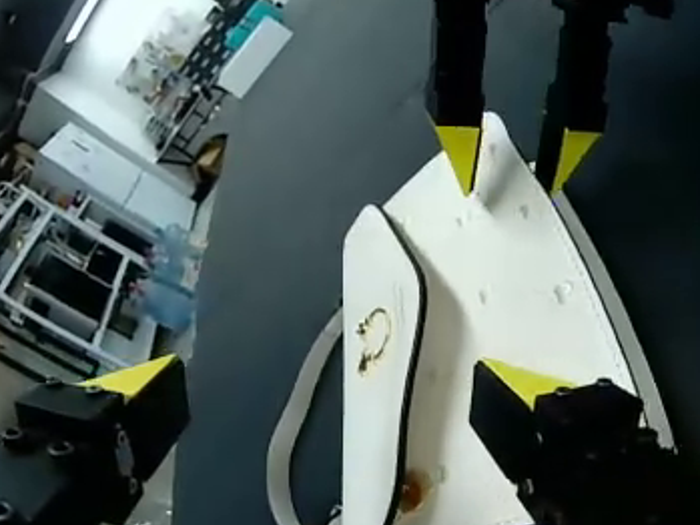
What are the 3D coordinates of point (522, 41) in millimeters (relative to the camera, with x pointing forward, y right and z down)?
(314, 155, -189)

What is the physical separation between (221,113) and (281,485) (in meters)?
5.329

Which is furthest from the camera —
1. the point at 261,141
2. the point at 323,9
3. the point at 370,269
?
the point at 323,9

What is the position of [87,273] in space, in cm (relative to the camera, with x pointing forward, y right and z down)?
(344.6, -245.1, 15.9)

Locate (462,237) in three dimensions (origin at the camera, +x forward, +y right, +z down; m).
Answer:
(0.200, 0.054, -0.011)

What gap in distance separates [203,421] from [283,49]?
1.260 meters

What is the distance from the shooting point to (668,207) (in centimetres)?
16.6

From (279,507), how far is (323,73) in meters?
0.705

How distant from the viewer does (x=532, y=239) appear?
166 millimetres

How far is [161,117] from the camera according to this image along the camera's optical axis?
5.118m

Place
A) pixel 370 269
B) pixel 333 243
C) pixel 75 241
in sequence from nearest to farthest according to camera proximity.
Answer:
pixel 370 269 → pixel 333 243 → pixel 75 241

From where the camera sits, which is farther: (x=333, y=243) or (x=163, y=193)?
(x=163, y=193)

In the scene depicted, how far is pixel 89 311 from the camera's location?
127.53 inches

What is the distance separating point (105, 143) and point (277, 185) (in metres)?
5.237

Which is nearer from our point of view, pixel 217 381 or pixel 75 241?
pixel 217 381

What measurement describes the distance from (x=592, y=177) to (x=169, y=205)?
517.5 cm

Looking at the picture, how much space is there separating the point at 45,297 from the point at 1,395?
5.748 feet

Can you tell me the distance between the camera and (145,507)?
236.7 cm

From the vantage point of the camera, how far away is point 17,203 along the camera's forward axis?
3.250 metres

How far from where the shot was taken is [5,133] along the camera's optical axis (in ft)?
13.472

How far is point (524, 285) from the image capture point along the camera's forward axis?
6.29 inches

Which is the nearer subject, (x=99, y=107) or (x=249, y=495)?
(x=249, y=495)

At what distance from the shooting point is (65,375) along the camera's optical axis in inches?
111.32
